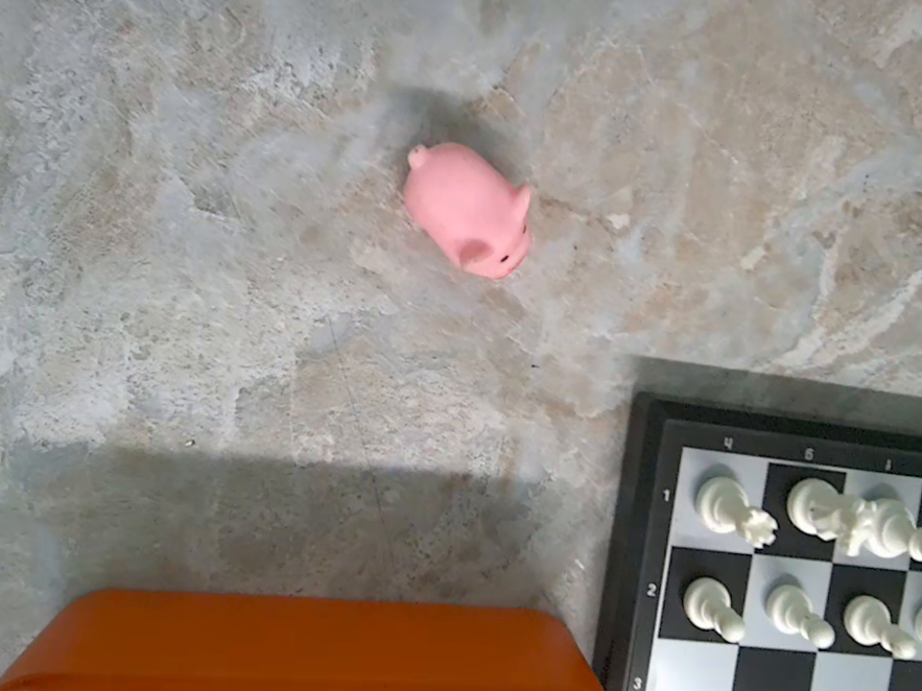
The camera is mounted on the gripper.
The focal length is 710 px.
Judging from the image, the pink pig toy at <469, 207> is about 4.5cm long.
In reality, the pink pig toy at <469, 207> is 2.9cm wide.
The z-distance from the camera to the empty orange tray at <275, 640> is 21.5cm.
